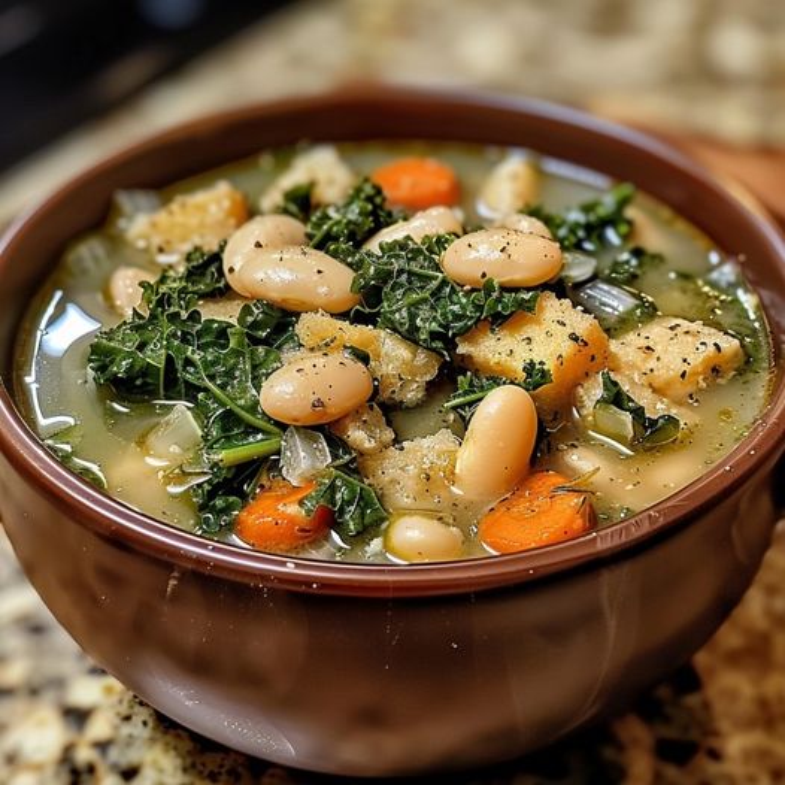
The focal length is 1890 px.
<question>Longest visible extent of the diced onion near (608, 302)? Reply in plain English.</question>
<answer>Along its longest axis, the diced onion near (608, 302) measures 0.013 m.</answer>
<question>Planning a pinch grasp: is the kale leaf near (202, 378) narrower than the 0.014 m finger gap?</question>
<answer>Nope</answer>
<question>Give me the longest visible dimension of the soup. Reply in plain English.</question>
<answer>In the real world, the longest dimension of the soup is about 0.123 m.</answer>
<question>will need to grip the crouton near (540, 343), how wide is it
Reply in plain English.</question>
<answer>The crouton near (540, 343) is roughly 0.024 m across.</answer>
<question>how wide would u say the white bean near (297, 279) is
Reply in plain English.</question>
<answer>The width of the white bean near (297, 279) is 0.011 m.</answer>
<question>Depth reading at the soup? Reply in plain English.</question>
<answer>The soup appears at a camera distance of 0.306 m.</answer>
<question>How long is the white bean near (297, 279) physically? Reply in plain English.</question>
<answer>From one end to the other, the white bean near (297, 279) is roughly 0.020 m.</answer>
